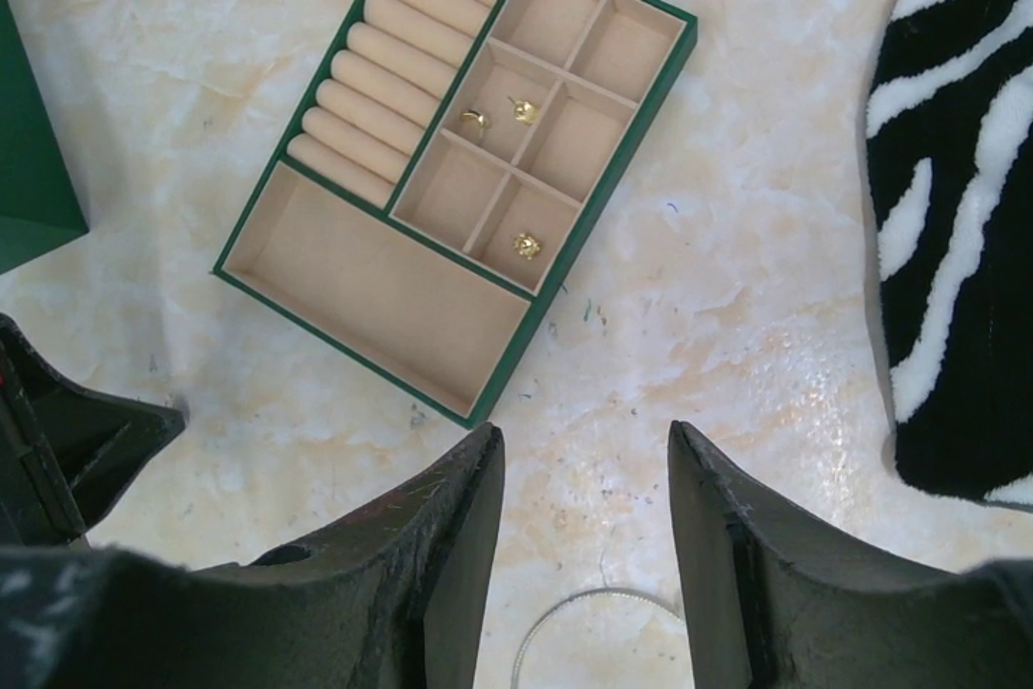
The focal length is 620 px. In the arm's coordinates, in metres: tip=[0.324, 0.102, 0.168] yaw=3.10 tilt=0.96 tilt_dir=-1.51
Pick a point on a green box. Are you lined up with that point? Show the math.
Green box: at (36, 211)
Where the gripper would land if lowered straight down: (636, 417)
Gap right in the image ≈ -0.308 m
Gap up in the image ≈ 0.103 m
Image right, in the arm's axes = (cos(yaw), sin(yaw)) = (cos(3.10), sin(3.10)) = (-0.999, 0.042)
Image up, in the arm's axes = (-sin(yaw), cos(yaw)) = (-0.042, -0.999)
Move = gap right × image right + gap up × image up = -0.308 × (-0.999, 0.042) + 0.103 × (-0.042, -0.999) = (0.303, -0.116) m
New position = tip + move = (0.324, 0.102) + (0.303, -0.116) = (0.627, -0.014) m
Distance to move = √(0.303² + (-0.116)²) = 0.324 m
Lined up (within 0.02 m)? 0.324 ≥ 0.02, so no
